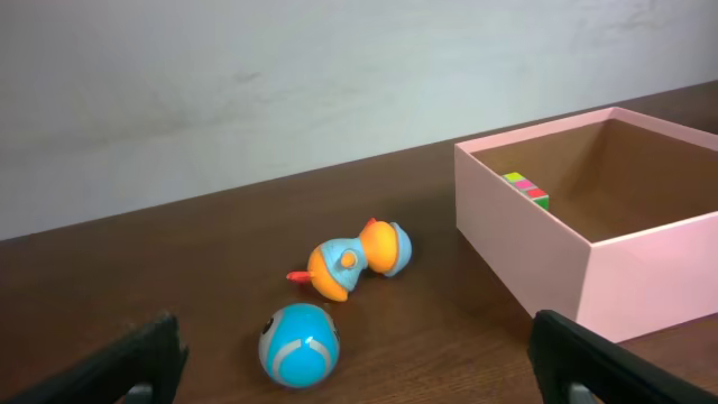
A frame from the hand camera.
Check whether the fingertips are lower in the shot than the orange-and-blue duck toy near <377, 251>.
Yes
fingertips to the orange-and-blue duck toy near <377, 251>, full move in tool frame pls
Right 1.7 cm / down 12.2 cm / forward 22.0 cm
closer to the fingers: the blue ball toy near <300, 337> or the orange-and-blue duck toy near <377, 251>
The blue ball toy
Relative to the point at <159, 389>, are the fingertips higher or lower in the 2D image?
Higher
